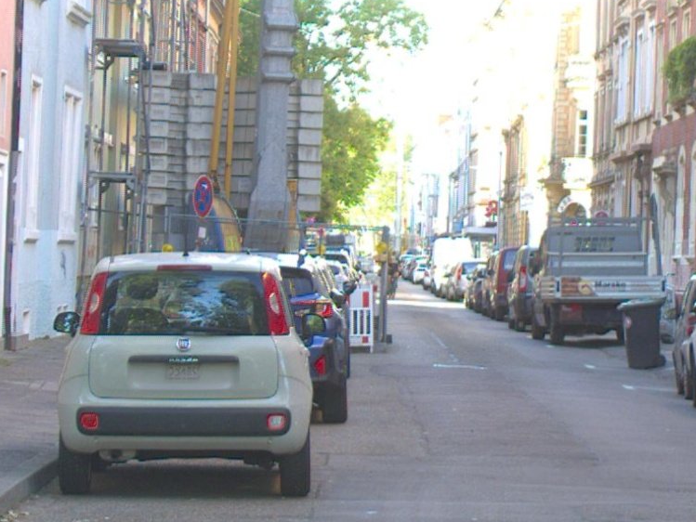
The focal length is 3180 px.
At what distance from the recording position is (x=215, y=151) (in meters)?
54.2

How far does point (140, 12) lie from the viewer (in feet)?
189

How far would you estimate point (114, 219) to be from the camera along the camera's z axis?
48.2m

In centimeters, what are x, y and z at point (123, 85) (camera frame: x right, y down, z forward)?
(-373, -288, 5269)

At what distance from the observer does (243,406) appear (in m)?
19.8

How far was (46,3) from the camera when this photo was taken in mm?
40513

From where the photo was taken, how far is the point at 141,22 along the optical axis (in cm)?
5757

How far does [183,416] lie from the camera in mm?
19796

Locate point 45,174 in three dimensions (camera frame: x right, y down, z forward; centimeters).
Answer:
(-391, -112, 4105)

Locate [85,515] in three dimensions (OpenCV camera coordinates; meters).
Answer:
(-1.55, 1.50, 18.86)

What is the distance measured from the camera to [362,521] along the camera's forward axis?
1874 centimetres

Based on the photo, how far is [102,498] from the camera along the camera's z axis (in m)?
20.2
